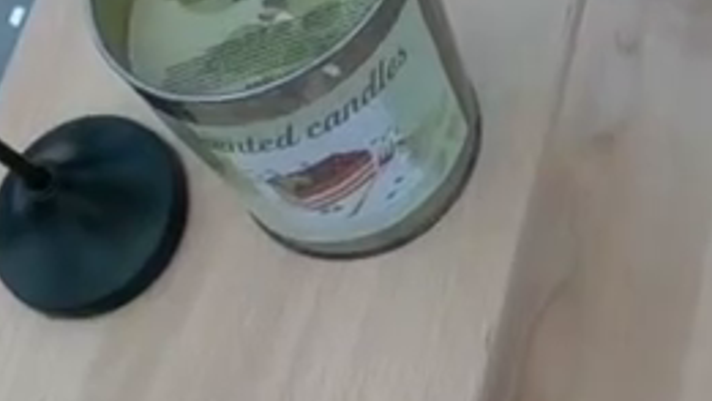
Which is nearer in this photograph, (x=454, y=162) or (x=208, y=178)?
(x=454, y=162)

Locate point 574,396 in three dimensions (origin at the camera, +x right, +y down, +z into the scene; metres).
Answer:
(0.093, 0.084, 0.368)

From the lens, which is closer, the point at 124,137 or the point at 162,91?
the point at 162,91

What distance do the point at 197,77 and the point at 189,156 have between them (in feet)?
0.27

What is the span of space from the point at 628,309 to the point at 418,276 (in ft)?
0.55

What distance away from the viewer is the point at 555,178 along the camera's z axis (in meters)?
0.41

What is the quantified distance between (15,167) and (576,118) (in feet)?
0.86

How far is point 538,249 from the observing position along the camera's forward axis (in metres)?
0.40

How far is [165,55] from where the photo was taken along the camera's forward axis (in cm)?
21.2

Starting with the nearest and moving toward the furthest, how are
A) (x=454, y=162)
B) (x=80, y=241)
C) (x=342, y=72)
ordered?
(x=342, y=72) → (x=454, y=162) → (x=80, y=241)

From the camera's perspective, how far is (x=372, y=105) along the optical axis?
8.19 inches

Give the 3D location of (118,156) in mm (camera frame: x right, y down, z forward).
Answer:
(-74, -13, 285)

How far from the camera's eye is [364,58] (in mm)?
196

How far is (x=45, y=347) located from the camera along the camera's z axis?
0.900 ft

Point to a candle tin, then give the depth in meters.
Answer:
(285,36), 0.210 meters

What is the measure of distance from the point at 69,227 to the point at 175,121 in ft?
0.28

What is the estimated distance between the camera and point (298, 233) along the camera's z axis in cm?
24.7

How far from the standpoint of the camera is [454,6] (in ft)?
0.93
